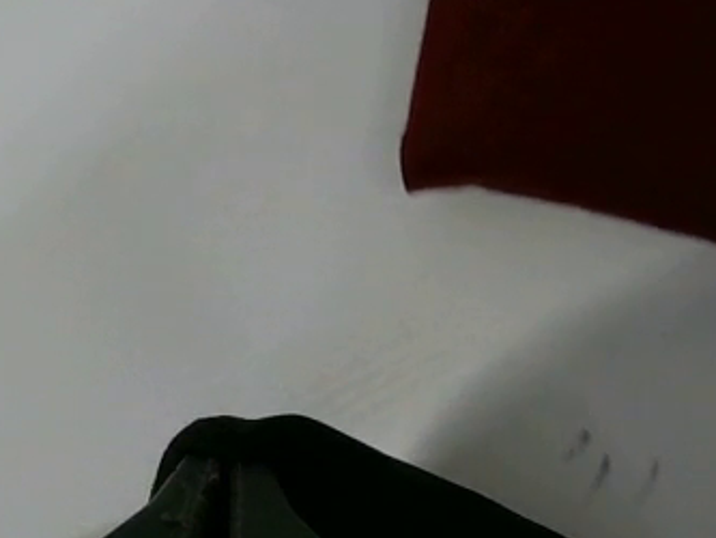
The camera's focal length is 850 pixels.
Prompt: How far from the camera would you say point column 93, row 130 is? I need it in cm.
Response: 34.9cm

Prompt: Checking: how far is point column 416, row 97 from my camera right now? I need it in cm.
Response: 26.3cm

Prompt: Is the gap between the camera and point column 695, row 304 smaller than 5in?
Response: No

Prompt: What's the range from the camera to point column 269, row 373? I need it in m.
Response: 0.307m

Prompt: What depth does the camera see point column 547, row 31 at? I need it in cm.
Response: 24.1cm

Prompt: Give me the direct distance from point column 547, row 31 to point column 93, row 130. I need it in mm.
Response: 194mm

